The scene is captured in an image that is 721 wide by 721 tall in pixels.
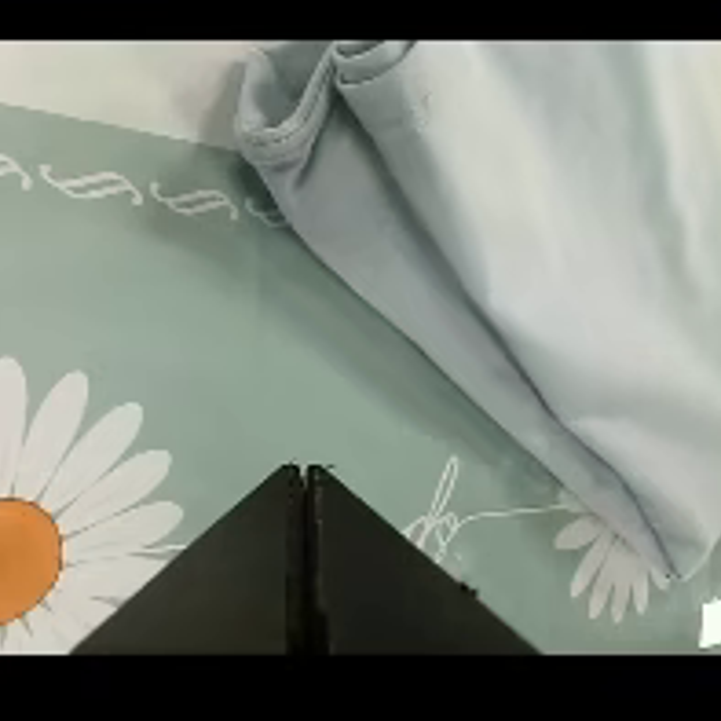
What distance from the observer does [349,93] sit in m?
0.281

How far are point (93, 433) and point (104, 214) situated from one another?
0.067 meters

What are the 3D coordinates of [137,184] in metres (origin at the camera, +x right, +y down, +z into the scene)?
(-0.069, -0.054, 0.269)

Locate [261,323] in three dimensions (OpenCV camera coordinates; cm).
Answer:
(-3.4, -1.3, 30.2)

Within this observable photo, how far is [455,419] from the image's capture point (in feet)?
1.194

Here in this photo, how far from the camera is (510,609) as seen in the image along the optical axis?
1.301ft

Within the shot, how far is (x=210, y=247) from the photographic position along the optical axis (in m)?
0.287

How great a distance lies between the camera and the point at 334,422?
0.325 meters

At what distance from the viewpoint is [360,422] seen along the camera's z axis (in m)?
0.333

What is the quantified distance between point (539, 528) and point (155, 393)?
0.670 feet

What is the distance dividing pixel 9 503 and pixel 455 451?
7.14 inches

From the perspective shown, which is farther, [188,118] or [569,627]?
[569,627]

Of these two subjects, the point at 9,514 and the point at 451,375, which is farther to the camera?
the point at 451,375

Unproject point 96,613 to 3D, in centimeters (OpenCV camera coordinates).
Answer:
(-8.3, 8.0, 27.4)

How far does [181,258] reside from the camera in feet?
0.921

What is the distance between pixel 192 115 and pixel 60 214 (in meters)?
0.054

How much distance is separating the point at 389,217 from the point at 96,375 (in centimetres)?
11.8

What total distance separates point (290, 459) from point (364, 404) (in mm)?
38

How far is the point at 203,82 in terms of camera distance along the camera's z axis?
279 mm

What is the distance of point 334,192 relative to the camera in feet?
0.999
